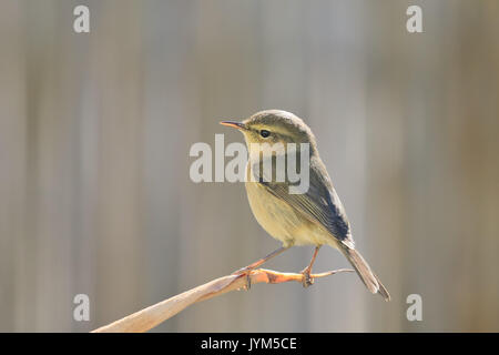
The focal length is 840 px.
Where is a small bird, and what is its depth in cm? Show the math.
Location: (296, 208)
Opposite edges: (250, 117), (385, 298)
Apparent size = √((385 - 250)² + (298 - 117)²) = 226 px
Actual size ≈ 10.0 cm
Depth = focal length × actual size / apparent size = 840 × 10.0 / 226 = 37.2 cm
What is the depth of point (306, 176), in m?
0.370
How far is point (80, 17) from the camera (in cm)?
47.5
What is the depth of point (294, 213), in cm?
37.4
